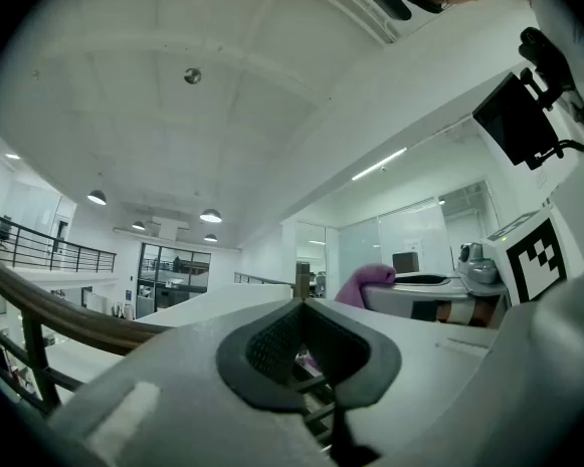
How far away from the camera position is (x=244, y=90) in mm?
1731

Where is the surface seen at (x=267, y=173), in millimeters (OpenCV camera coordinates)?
(-637, -1569, 3754)

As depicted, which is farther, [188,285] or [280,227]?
[188,285]

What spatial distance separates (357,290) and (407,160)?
353.3 centimetres

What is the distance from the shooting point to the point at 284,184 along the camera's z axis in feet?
8.844

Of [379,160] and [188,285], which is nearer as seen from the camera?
[379,160]

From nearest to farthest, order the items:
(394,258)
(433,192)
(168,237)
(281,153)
1. (394,258)
2. (433,192)
3. (281,153)
4. (168,237)

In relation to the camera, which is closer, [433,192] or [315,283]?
[433,192]

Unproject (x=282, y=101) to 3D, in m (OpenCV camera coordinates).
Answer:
(-0.166, -2.103, 1.942)

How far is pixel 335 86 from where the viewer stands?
5.117 ft

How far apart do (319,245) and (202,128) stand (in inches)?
145.95

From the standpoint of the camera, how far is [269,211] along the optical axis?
318.4cm

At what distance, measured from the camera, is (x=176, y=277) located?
6123 millimetres

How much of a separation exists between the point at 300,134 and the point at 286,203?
4.299 feet

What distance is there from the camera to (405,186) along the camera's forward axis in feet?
8.078

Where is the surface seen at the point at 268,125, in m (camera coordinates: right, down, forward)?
(-0.444, -1.993, 2.401)

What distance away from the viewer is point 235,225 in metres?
6.879

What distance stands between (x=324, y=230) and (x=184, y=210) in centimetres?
554.1

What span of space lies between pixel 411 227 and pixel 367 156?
6.614 ft

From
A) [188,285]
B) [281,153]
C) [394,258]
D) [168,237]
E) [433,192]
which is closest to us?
[394,258]

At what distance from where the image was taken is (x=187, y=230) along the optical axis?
229.19 inches

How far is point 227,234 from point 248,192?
118.93 inches

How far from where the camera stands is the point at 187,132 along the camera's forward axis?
2.387 meters
